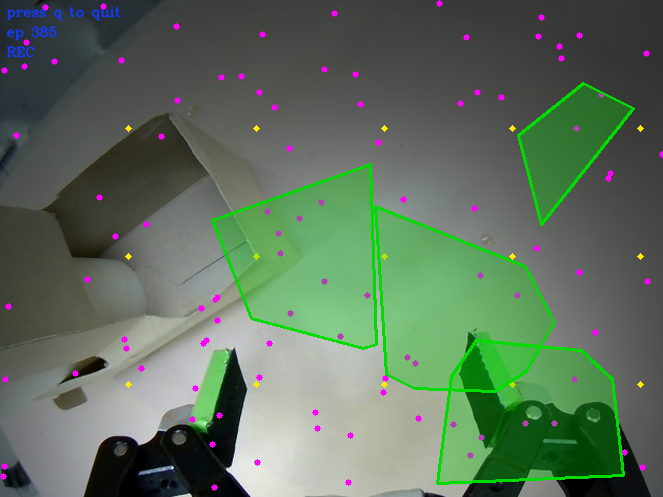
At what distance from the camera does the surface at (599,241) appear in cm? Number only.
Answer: 22
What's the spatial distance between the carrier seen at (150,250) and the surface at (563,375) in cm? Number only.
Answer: 30
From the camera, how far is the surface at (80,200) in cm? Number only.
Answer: 19
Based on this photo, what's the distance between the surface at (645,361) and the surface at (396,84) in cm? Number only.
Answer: 27
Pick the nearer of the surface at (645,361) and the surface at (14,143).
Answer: surface at (645,361)
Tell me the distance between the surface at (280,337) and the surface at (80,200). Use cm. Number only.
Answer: 15
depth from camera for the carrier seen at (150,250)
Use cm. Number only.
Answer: 26
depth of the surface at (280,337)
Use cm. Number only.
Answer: 24
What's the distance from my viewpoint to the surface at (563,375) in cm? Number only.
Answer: 22
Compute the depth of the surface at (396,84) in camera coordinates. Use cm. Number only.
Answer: 24
